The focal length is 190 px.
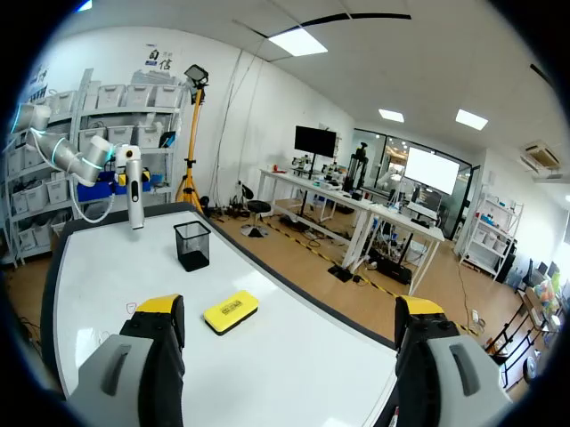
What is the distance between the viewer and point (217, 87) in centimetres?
199.6

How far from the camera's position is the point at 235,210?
2775mm

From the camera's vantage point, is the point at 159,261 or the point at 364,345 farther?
the point at 159,261

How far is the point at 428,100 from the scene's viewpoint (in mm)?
2032

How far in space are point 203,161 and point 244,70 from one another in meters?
1.548

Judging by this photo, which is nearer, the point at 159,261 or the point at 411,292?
the point at 159,261

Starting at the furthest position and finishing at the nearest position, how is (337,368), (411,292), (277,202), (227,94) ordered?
(277,202)
(227,94)
(411,292)
(337,368)

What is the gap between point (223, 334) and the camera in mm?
272

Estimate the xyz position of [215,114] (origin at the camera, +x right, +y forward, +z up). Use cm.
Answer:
(-101.8, 216.6, 143.1)

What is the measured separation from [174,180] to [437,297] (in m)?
3.306

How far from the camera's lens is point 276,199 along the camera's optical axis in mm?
3815

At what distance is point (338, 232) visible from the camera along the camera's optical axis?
296.2 centimetres

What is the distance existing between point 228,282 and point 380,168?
5.767 metres

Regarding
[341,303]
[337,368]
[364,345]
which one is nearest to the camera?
[337,368]

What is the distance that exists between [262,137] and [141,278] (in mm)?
3028

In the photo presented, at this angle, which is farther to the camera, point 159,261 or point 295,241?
point 295,241

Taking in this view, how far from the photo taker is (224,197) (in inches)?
110.89

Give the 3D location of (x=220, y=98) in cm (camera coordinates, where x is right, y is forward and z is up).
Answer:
(-96.6, 210.4, 166.9)

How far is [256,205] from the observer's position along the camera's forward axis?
217.5 cm

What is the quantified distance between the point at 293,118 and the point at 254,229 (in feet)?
7.721

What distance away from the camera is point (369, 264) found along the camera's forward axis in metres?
2.116

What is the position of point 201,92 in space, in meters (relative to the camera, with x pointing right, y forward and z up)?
(-0.883, 1.420, 1.264)

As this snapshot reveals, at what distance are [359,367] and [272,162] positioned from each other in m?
3.380
